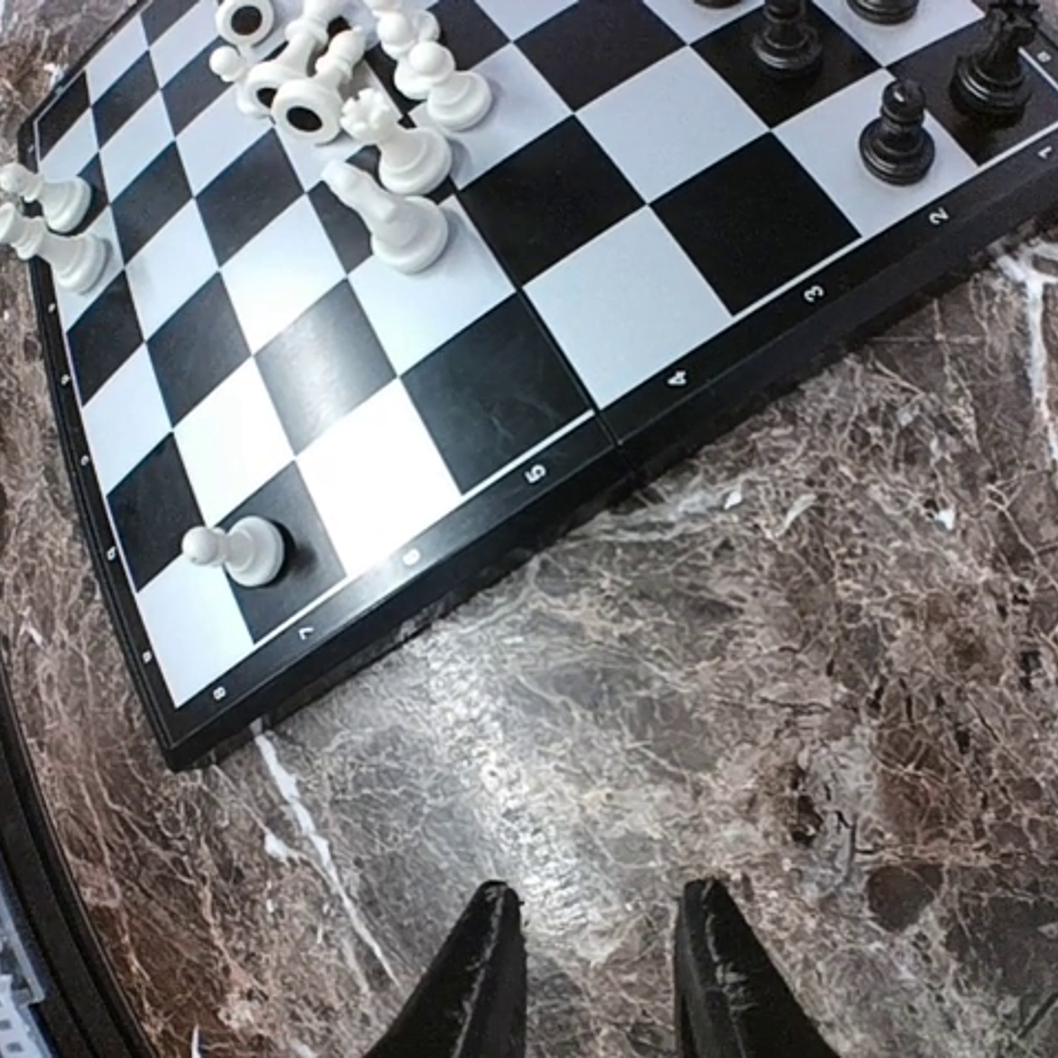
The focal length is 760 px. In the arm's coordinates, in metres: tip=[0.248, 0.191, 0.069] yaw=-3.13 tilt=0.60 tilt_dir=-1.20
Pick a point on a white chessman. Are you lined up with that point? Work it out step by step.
White chessman: pixel (413, 166)
Going straight down, the gripper lands at: (668, 807)
Gap right in the picture ≈ -0.050 m
Gap up in the picture ≈ 0.140 m
Picture right, in the arm's axes = (cos(yaw), sin(yaw)) = (cos(-3.13), sin(-3.13)) = (-1.000, -0.012)
Picture up, in the arm's axes = (-sin(yaw), cos(yaw)) = (0.012, -1.000)
Move = gap right × picture right + gap up × picture up = -0.050 × (-1.000, -0.012) + 0.140 × (0.012, -1.000) = (0.052, -0.139) m
New position = tip + move = (0.248, 0.191) + (0.052, -0.139) = (0.300, 0.052) m
Length of the move = √(0.052² + (-0.139)²) = 0.148 m
Lined up (within 0.02 m)? 0.148 ≥ 0.02, so no
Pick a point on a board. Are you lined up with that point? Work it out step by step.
Board: pixel (673, 225)
Going straight down, the gripper lands at: (668, 807)
Gap right in the picture ≈ 0.006 m
Gap up in the picture ≈ 0.119 m
Picture right, in the arm's axes = (cos(yaw), sin(yaw)) = (cos(-3.13), sin(-3.13)) = (-1.000, -0.012)
Picture up, in the arm's axes = (-sin(yaw), cos(yaw)) = (0.012, -1.000)
Move = gap right × picture right + gap up × picture up = 0.006 × (-1.000, -0.012) + 0.119 × (0.012, -1.000) = (-0.005, -0.119) m
New position = tip + move = (0.248, 0.191) + (-0.005, -0.119) = (0.243, 0.072) m
Length of the move = √((-0.005)² + (-0.119)²) = 0.119 m
Lined up (within 0.02 m)? 0.119 ≥ 0.02, so no
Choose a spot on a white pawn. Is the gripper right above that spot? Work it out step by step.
White pawn: pixel (252, 549)
Going straight down, the gripper lands at: (668, 807)
Gap right in the picture ≈ -0.087 m
Gap up in the picture ≈ 0.055 m
Picture right, in the arm's axes = (cos(yaw), sin(yaw)) = (cos(-3.13), sin(-3.13)) = (-1.000, -0.012)
Picture up, in the arm's axes = (-sin(yaw), cos(yaw)) = (0.012, -1.000)
Move = gap right × picture right + gap up × picture up = -0.087 × (-1.000, -0.012) + 0.055 × (0.012, -1.000) = (0.088, -0.054) m
New position = tip + move = (0.248, 0.191) + (0.088, -0.054) = (0.336, 0.137) m
Length of the move = √(0.088² + (-0.054)²) = 0.103 m
Lined up (within 0.02 m)? 0.103 ≥ 0.02, so no
